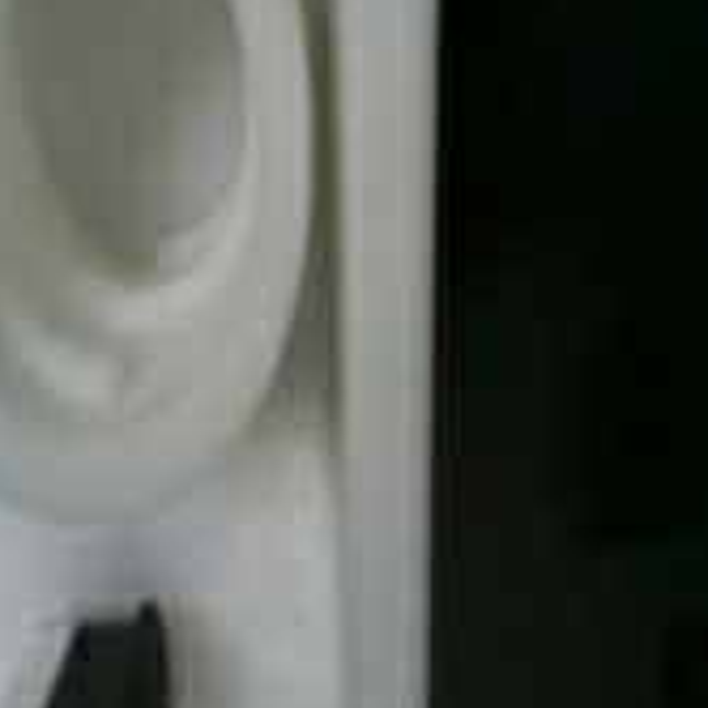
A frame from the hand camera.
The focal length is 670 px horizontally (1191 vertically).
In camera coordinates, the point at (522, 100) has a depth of 0.079 metres.
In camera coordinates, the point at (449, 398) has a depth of 0.087 metres.
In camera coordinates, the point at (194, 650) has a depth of 0.087 metres.
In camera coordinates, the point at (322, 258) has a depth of 0.078 metres.
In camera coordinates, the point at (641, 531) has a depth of 0.094 metres.
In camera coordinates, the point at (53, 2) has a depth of 0.069 metres.
